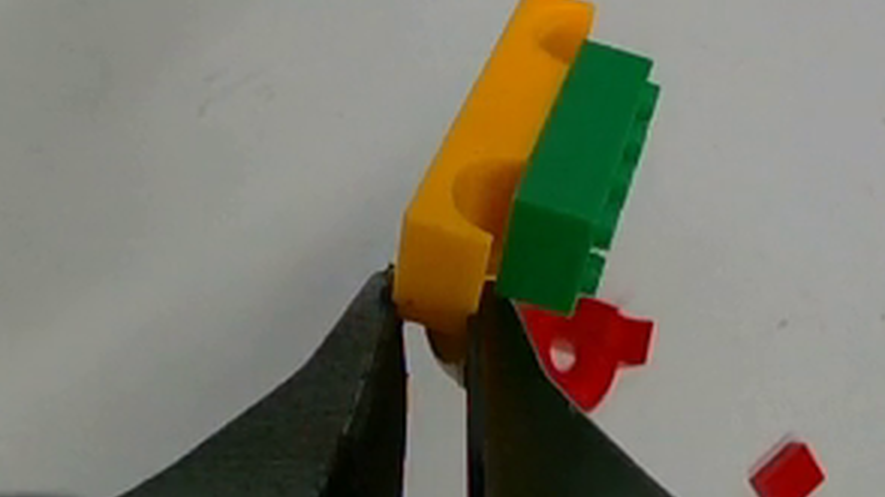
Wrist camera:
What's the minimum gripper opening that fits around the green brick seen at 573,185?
1.2 cm
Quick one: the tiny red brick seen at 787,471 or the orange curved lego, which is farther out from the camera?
The tiny red brick
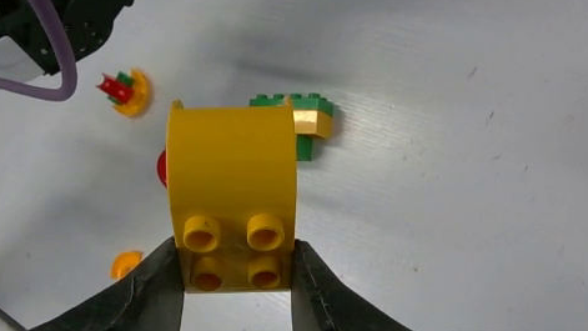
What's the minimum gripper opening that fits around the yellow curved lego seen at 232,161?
3.1 cm
